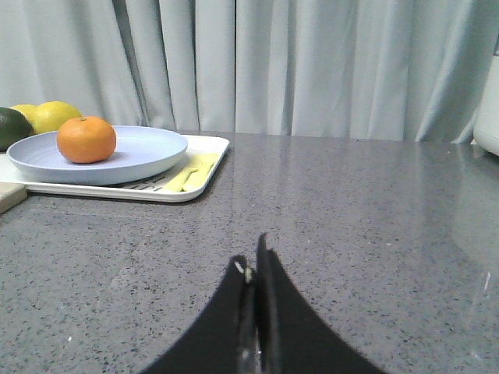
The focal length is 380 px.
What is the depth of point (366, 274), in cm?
31.2
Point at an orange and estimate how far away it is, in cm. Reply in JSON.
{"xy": [86, 138], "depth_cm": 49.7}
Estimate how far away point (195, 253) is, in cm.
33.4
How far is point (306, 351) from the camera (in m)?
0.066
